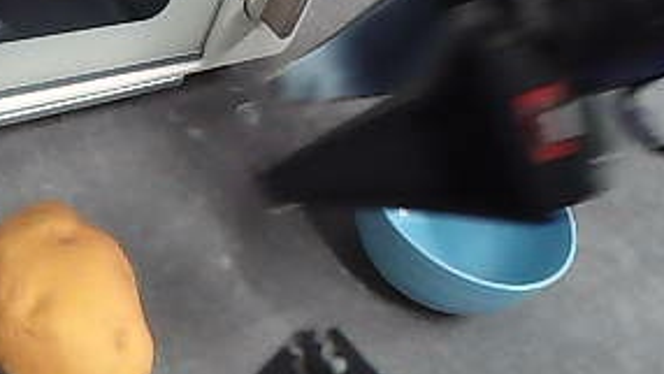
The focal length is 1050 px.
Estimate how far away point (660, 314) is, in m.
0.621
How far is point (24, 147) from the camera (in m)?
0.524
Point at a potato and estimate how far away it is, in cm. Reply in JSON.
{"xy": [54, 296], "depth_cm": 40.5}
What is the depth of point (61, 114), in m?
0.548
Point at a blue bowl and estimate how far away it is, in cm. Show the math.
Pixel: (416, 254)
Edges: (372, 261), (572, 261)
Span in the image = 572 - 372 = 200 px
True span ≈ 9.9 cm
Distance = focal length * true span / span in the image = 1050 * 9.9 / 200 = 52.0 cm
